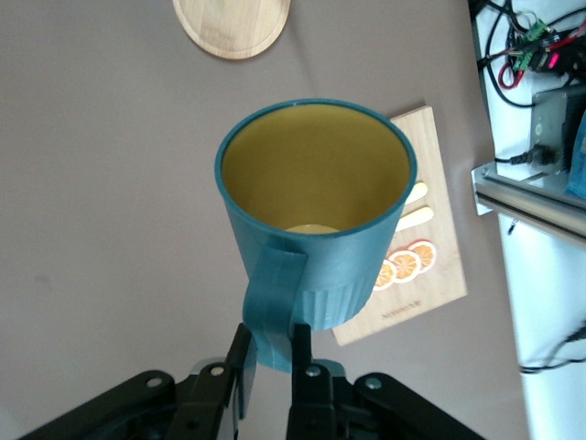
Give your best guess for how wide the cup is. Reply in plain English. Side to side, the width of the cup is about 6.5 cm.
Measure the cup for me, longest side. Reply in plain English. A ruler laid along the cup would read about 10.7 cm.
distance camera the cup
Reply in plain English. The camera is separated from the cup by 21.7 cm.
